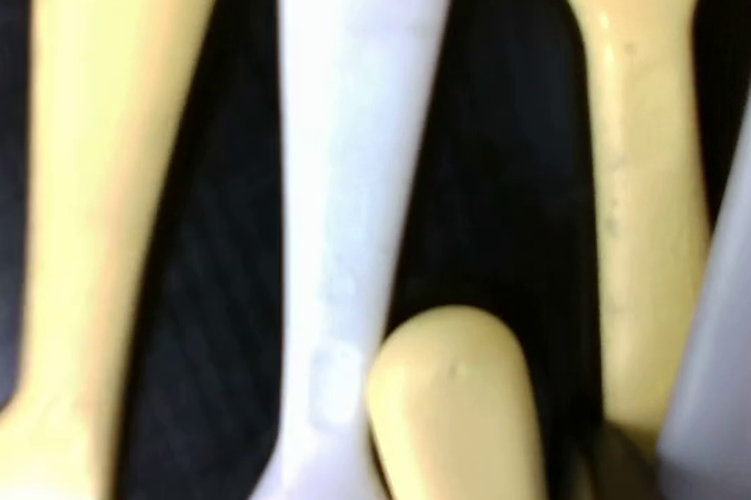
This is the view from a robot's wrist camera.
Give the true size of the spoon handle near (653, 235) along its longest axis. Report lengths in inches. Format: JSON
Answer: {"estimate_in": 2.0}
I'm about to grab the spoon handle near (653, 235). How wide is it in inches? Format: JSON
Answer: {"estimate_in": 0.6}
